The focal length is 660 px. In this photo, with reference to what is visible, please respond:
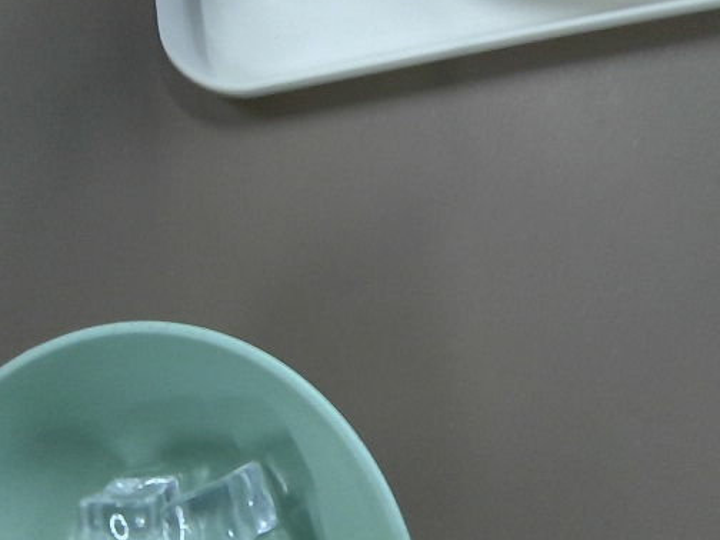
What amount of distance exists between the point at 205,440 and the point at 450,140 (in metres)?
0.14

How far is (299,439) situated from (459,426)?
2.73 inches

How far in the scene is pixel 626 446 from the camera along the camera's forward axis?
238 mm

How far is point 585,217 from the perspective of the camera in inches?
9.89

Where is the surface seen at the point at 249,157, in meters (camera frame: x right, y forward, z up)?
(-0.045, 0.265, 0.045)

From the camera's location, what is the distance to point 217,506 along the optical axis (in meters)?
0.20

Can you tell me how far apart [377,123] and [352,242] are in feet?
0.16

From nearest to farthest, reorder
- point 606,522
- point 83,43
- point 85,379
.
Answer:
point 85,379, point 606,522, point 83,43

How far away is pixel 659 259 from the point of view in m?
0.25

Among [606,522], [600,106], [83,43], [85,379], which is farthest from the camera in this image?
[83,43]

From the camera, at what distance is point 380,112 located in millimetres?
264

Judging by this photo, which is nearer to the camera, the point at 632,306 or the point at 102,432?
the point at 102,432

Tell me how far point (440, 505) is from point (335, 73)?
0.17 m

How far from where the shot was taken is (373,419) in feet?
0.81

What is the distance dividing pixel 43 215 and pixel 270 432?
5.59 inches

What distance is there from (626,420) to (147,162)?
209 mm

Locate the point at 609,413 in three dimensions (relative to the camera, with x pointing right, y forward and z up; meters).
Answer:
(0.089, 0.240, -0.051)

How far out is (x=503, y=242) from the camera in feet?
0.83

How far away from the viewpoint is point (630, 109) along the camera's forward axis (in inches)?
10.08

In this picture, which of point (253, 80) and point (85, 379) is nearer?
point (85, 379)

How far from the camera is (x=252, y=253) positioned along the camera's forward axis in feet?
0.85

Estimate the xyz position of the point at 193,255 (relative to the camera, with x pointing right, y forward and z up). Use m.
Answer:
(-0.066, 0.261, 0.006)
